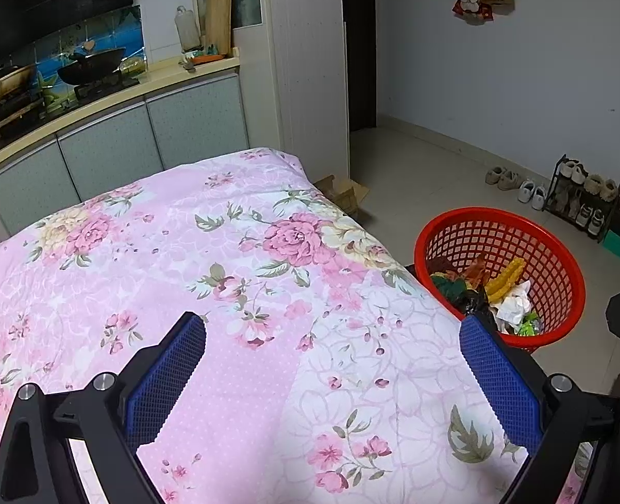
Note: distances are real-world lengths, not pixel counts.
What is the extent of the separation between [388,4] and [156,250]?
7.777 feet

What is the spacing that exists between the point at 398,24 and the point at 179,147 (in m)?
1.79

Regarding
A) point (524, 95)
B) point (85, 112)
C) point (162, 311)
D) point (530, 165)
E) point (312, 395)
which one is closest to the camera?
point (312, 395)

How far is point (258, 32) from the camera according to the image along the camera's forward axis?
853mm

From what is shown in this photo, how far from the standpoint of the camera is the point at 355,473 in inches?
6.14

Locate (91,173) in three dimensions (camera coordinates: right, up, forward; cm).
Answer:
(-80.9, 26.9, 93.8)

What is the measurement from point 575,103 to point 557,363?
1367 millimetres

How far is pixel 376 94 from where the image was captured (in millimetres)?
2322

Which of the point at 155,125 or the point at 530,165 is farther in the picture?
the point at 530,165

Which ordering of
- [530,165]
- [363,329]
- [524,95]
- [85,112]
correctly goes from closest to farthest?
[363,329]
[85,112]
[524,95]
[530,165]

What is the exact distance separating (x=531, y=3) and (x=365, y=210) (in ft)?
5.07

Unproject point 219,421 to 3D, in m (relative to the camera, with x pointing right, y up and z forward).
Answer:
(-0.063, -0.117, 0.190)

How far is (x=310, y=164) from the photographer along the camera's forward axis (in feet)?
3.95

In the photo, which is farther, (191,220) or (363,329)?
(191,220)

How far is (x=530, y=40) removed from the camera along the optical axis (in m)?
1.14

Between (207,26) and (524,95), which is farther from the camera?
(524,95)

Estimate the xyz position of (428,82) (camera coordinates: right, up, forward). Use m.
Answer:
(0.822, 1.186, 1.891)

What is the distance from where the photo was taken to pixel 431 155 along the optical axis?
6.440 feet

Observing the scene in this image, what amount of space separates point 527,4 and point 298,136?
1525mm

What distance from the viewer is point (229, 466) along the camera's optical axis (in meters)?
0.17

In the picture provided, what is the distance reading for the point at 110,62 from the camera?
92.9 cm

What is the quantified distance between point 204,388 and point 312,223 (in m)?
0.20

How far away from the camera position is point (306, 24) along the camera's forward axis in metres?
0.85
